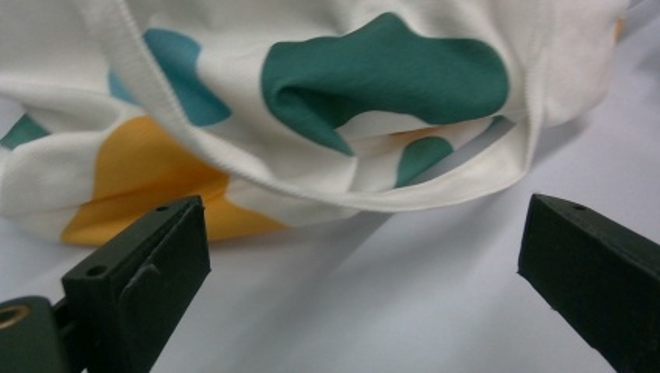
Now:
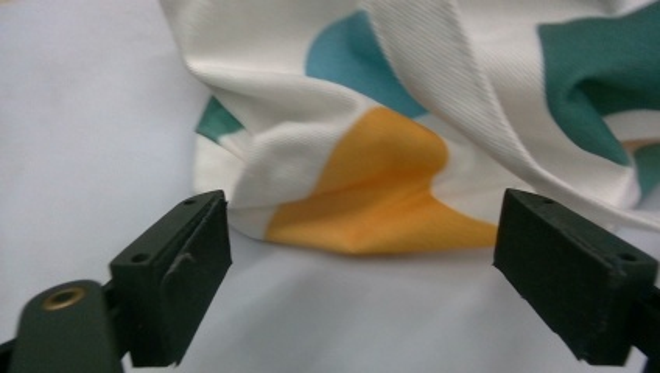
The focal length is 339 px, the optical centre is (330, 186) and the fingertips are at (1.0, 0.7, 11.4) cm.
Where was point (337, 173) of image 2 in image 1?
[115, 176]
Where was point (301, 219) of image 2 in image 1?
[99, 221]
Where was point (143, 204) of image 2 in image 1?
out of view
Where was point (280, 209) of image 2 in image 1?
[79, 212]
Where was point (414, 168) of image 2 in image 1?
[202, 168]
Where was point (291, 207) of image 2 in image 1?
[89, 210]
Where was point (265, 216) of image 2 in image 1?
[63, 220]
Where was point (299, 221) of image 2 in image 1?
[97, 222]
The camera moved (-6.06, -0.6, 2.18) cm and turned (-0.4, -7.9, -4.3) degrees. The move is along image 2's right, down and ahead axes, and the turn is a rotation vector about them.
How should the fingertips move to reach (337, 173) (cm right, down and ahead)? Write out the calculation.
Match in image 1: (115, 176)
Lens distortion: small
Without the rotation = (115, 176) rotated by (0.4, 7.9, 4.3) degrees = (177, 161)
Shift in x = 177 - 337 = -160 px
Pixels from centre = 177 - 330 = -153 px
Depth = (focal length · move right - pixels from centre · move ahead) / shift = (339 · (-6.06) - (-153) · 2.18) / (-160) = (-2054.34 - (-333.54)) / (-160) = -1720.8 / (-160) = 10.8 cm
Right of the camera = (x - centre x) · depth / focal length = (337 - 330) · 10.8 / 339 = 0.2 cm
Down from the camera = (y - centre y) · depth / focal length = (173 - 186) · 10.8 / 339 = -0.4 cm
Offset = (right, down, depth) - fingertips = (0.2, -0.4, 10.8) - (1.0, 0.7, 11.4) = (-0.8, -1.1, -0.6) cm
Between the fingers? maybe
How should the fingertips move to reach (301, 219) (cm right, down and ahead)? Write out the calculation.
Match in image 1: (99, 221)
Lens distortion: small
Without the rotation = (99, 221) rotated by (0.4, 7.9, 4.3) degrees = (160, 202)
Shift in x = 160 - 301 = -141 px
Pixels from centre = 160 - 330 = -170 px
Depth = (focal length · move right - pixels from centre · move ahead) / shift = (339 · (-6.06) - (-170) · 2.18) / (-141) = (-2054.34 - (-370.6)) / (-141) = -1683.74 / (-141) = 11.9 cm
Right of the camera = (x - centre x) · depth / focal length = (301 - 330) · 11.9 / 339 = -1.0 cm
Down from the camera = (y - centre y) · depth / focal length = (219 - 186) · 11.9 / 339 = 1.2 cm
Offset = (right, down, depth) - fingertips = (-1.0, 1.2, 11.9) - (1.0, 0.7, 11.4) = (-2.0, 0.5, 0.5) cm
Between the fingers? yes
